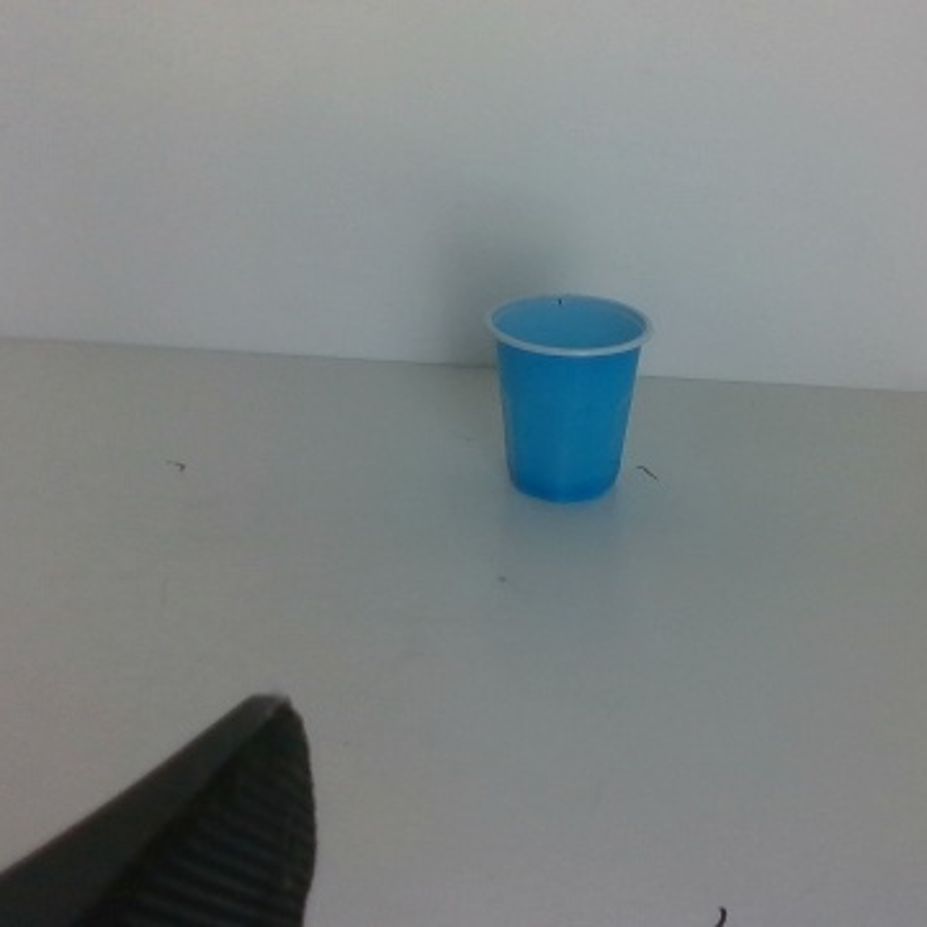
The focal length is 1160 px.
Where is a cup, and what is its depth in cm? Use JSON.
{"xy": [585, 413], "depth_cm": 49.6}
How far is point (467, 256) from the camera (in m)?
0.628
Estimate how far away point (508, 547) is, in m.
0.478
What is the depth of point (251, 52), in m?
0.580
